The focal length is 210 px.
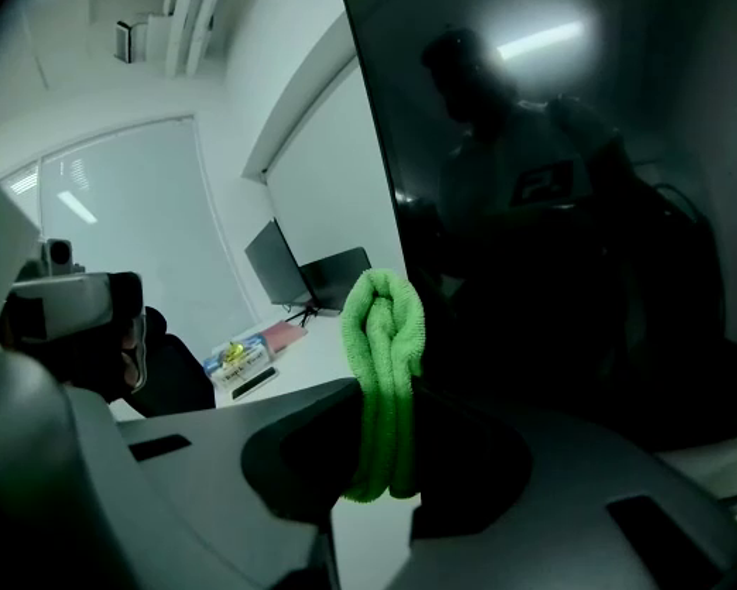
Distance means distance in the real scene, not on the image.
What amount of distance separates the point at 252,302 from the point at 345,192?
99.0 cm

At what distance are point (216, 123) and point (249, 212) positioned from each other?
0.764m

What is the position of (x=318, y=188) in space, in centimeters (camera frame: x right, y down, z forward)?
(-26.4, -53.4, 99.8)

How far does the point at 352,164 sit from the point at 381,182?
0.178m

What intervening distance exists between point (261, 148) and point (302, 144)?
324mm

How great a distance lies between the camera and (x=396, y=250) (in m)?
0.830

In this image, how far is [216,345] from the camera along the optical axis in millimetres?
1253

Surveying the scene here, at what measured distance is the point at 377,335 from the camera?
0.337 ft

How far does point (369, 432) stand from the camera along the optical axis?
0.310 feet

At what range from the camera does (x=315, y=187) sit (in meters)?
1.010

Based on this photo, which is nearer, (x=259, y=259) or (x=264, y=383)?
(x=264, y=383)

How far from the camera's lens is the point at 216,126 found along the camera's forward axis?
1136 millimetres

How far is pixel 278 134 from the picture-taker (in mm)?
967

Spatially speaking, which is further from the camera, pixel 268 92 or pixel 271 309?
pixel 271 309

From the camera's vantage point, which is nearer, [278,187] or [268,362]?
[268,362]

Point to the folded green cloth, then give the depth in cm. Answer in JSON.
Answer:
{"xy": [381, 340], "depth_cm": 10.2}

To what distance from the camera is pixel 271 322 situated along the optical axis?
4.234 ft

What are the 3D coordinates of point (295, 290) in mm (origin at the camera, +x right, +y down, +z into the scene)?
(-307, -18, 888)
